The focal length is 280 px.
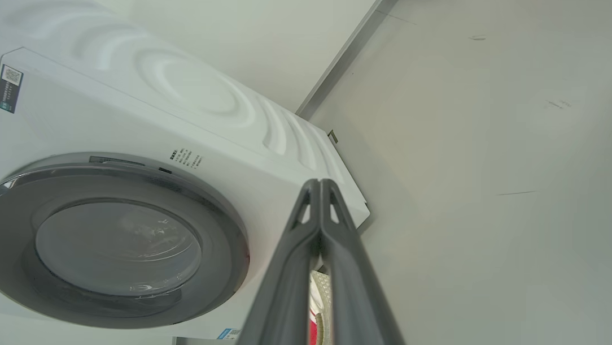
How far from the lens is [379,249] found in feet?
1.958

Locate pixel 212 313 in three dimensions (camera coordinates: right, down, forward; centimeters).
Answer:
(-24.5, 36.6, 70.4)

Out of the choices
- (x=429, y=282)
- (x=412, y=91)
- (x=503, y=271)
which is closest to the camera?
(x=503, y=271)

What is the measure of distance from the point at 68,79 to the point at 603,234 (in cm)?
71.3

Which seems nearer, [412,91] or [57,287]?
[57,287]

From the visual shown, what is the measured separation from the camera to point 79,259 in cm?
56.4

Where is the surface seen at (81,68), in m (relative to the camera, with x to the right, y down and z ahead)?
(-0.336, -0.155, 0.412)

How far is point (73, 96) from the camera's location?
375mm

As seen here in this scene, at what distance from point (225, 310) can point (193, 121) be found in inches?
19.68

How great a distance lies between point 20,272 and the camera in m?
0.476

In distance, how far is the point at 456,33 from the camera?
64.2 centimetres

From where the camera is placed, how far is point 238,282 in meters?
0.604

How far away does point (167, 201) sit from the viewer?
1.517 ft

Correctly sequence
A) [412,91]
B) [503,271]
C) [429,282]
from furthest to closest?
[412,91] > [429,282] > [503,271]

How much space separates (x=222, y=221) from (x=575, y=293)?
51.2 centimetres

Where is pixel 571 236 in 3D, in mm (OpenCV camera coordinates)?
(338, 81, 333)

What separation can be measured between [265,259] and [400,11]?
2.812 ft

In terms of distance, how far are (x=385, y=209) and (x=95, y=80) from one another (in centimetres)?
58.3

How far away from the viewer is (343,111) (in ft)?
3.216

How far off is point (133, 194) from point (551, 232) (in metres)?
0.618

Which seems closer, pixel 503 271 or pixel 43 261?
pixel 503 271

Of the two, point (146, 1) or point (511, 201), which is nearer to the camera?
point (511, 201)

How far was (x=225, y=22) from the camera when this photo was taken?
0.873 m
